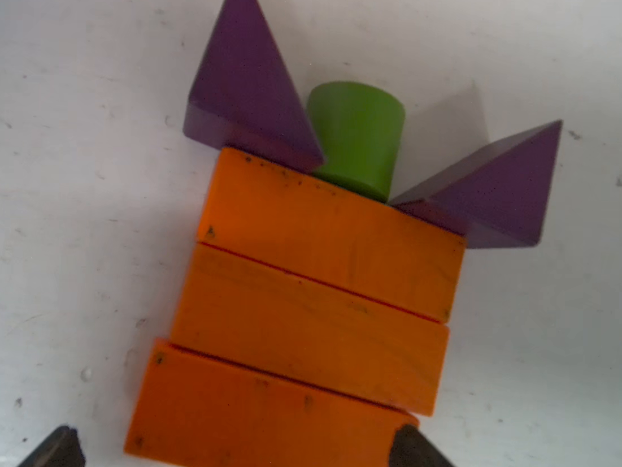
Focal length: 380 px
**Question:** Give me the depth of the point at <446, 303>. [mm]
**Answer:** 140mm

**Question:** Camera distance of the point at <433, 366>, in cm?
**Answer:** 13.7cm

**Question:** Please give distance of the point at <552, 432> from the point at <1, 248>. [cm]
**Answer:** 21.2cm

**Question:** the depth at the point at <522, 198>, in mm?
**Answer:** 135mm

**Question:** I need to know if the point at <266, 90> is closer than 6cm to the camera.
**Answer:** nope

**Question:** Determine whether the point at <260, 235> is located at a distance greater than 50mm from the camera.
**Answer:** yep

